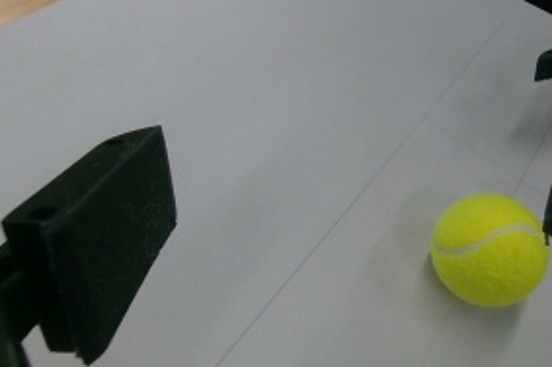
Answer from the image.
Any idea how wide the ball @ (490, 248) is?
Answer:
6.1 centimeters
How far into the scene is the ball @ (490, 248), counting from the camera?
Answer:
22.6 centimeters
